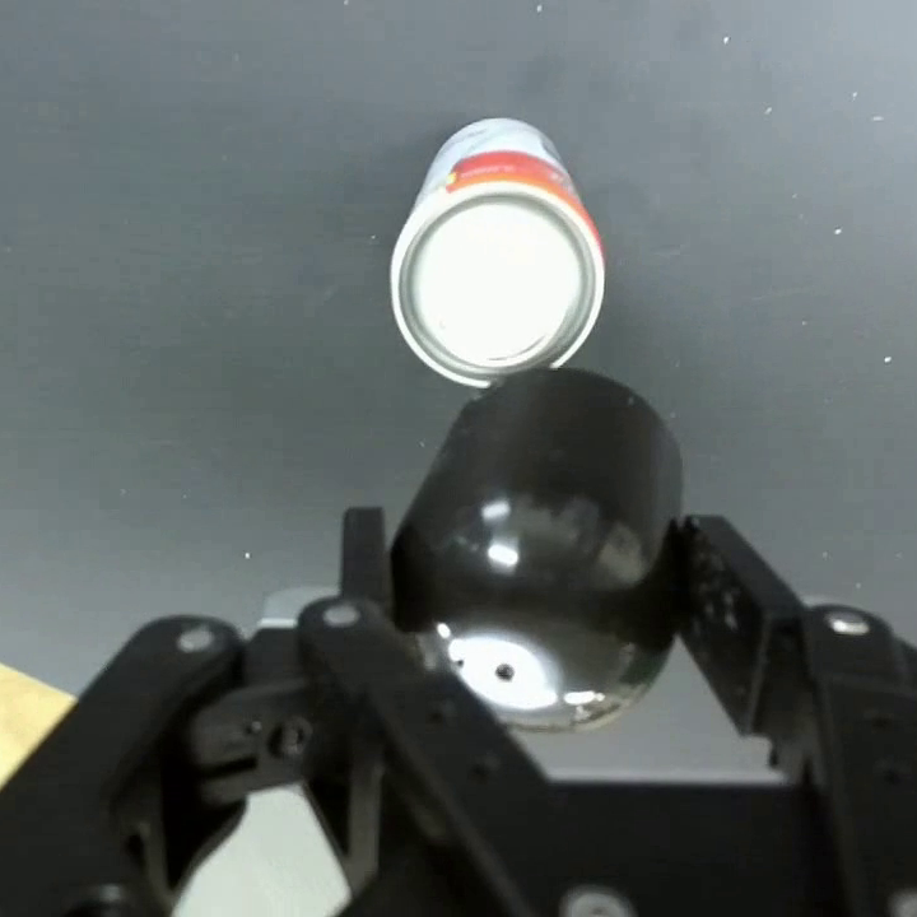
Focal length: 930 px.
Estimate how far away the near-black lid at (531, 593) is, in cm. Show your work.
Physical span ≈ 6.5 cm
Opposite edges: (526, 730), (541, 368)
Apparent span = √((541 − 526)² + (730 − 368)²) = 362 px
Depth = focal length × physical span ÷ apparent span = 930 × 6.5 ÷ 362 = 16.7 cm
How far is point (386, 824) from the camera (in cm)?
10.2
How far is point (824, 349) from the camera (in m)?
0.372
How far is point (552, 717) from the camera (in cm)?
15.6
